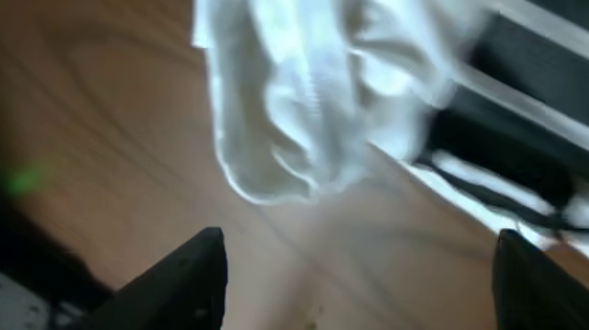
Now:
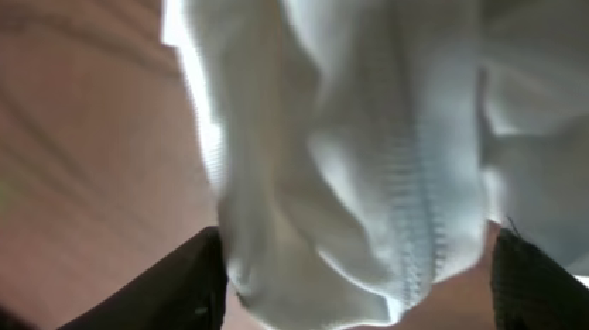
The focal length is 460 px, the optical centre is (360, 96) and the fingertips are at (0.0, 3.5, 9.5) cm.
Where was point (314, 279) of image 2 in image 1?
[270, 171]
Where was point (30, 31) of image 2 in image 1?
[110, 43]
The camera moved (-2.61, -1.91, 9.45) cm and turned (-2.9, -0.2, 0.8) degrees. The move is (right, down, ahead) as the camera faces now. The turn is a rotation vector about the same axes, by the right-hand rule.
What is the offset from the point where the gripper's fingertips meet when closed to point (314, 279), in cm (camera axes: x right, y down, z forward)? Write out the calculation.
Match in image 1: (270, 171)
Lens distortion: small
With the camera's turn undone = (270, 171) rotated by (2.9, 0.2, -0.8) degrees = (273, 148)
Parallax in y = 148 - 279 = -131 px
Pixels from centre = 148 - 96 = 52 px
Depth = (focal length * move down - pixels from centre * move ahead) / parallax = (460 * (-1.91) - 52 * 9.45) / (-131) = (-878.6 - 491.4) / (-131) = -1370 / (-131) = 10.5 cm
Right of the camera = (x - centre x) * depth / focal length = (314 - 360) * 10.5 / 460 = -1.1 cm
Down from the camera = (y - centre y) * depth / focal length = (279 - 96) * 10.5 / 460 = 4.2 cm
From the fingertips = (right, down, depth) - fingertips = (-1.1, 4.2, 10.5) - (0.0, 3.5, 9.5) = (-1.1, 0.7, 1.0) cm
Between the fingers? maybe
